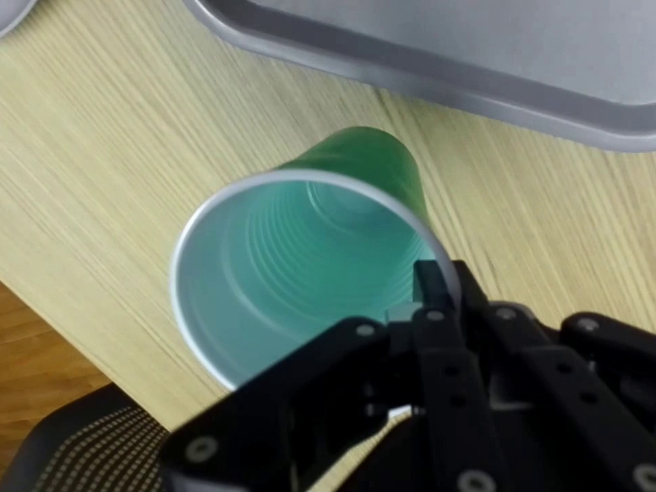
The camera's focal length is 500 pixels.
How far off is the green cup at pixel x=320, y=259 from whoever took this picture? 22.4 centimeters
What's the distance from my viewpoint to the point at x=107, y=393? 79.3 centimeters
how far is it the green cup at pixel x=320, y=259 to the point at x=302, y=368 11.9 centimeters
